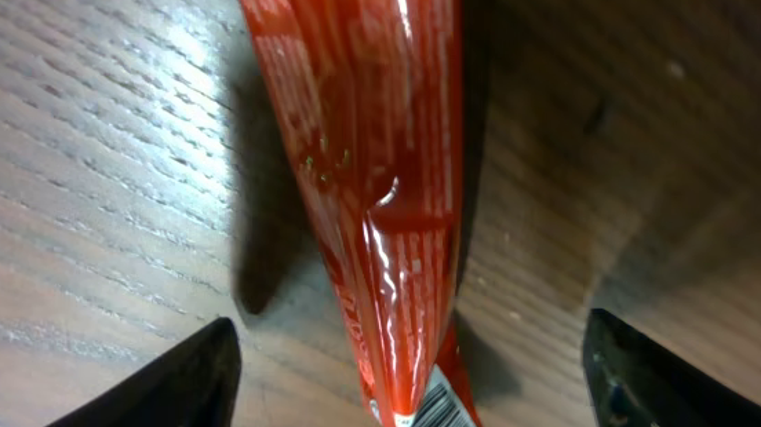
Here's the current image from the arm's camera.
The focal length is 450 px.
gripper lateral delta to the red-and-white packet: Left: 0.6 centimeters
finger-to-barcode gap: 1.5 centimeters
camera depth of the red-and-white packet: 5.5 centimeters
